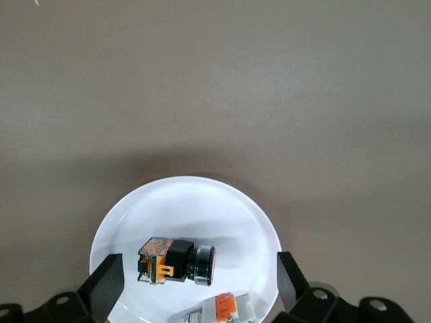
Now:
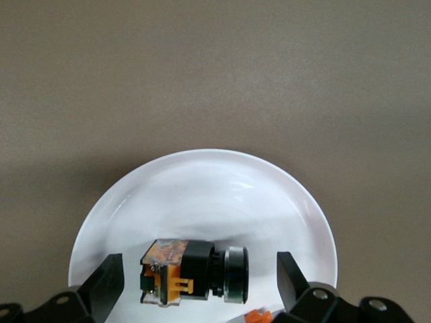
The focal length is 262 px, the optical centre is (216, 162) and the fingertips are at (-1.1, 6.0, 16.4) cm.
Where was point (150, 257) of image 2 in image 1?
[145, 250]
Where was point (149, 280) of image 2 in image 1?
[144, 266]
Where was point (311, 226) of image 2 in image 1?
[264, 231]
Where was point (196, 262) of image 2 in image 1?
[176, 255]
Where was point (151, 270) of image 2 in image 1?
[145, 258]
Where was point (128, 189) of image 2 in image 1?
[132, 201]
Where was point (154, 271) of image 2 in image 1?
[147, 259]
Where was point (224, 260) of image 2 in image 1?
[196, 254]
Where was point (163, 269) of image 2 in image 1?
[154, 258]
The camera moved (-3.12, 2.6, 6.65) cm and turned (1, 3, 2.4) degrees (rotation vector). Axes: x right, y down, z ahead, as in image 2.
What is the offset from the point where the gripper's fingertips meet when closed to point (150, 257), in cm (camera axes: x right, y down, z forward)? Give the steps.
Match in image 1: (145, 250)
Lens distortion: small
Corrected for the turn = (145, 250) rotated by (-1, -3, -2.4) degrees = (134, 260)
Disparity in x = 134 - 150 = -16 px
Pixels from centre = 134 - 216 = -82 px
Depth = (focal length * move right - pixels from centre * move ahead) / disparity = (262 * (-3.12) - (-82) * 6.65) / (-16) = (-817.44 - (-545.3)) / (-16) = -272.14 / (-16) = 17.0 cm
Right of the camera = (x - centre x) * depth / focal length = (150 - 216) * 17.0 / 262 = -4.3 cm
Down from the camera = (y - centre y) * depth / focal length = (257 - 162) * 17.0 / 262 = 6.2 cm
Offset = (right, down, depth) - fingertips = (-4.3, 6.2, 17.0) - (-1.1, 6.0, 16.4) = (-3.2, 0.2, 0.6) cm
Between the fingers? maybe
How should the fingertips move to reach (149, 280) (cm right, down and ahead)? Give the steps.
Match in image 1: (144, 266)
Lens distortion: small
Corrected for the turn = (144, 266) rotated by (-1, -3, -2.4) degrees = (133, 276)
Disparity in x = 133 - 149 = -16 px
Pixels from centre = 133 - 216 = -83 px
Depth = (focal length * move right - pixels from centre * move ahead) / disparity = (262 * (-3.12) - (-83) * 6.65) / (-16) = (-817.44 - (-551.95)) / (-16) = -265.49 / (-16) = 16.6 cm
Right of the camera = (x - centre x) * depth / focal length = (149 - 216) * 16.6 / 262 = -4.2 cm
Down from the camera = (y - centre y) * depth / focal length = (280 - 162) * 16.6 / 262 = 7.5 cm
Offset = (right, down, depth) - fingertips = (-4.2, 7.5, 16.6) - (-1.1, 6.0, 16.4) = (-3.1, 1.5, 0.2) cm
Between the fingers? maybe
